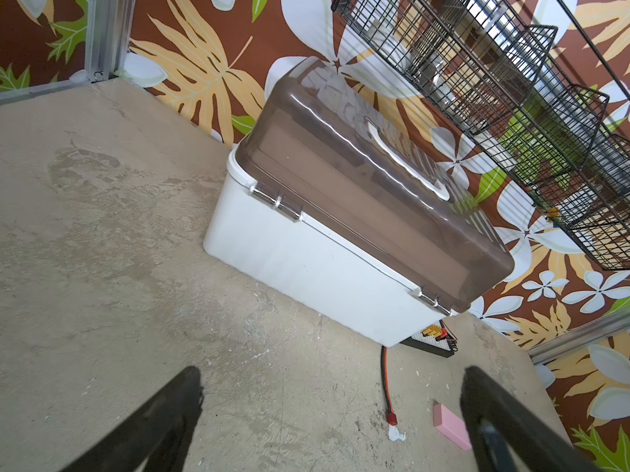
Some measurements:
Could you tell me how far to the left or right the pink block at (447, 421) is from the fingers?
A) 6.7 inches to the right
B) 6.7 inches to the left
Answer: A) 6.7 inches to the right
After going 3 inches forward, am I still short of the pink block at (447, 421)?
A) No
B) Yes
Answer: B) Yes
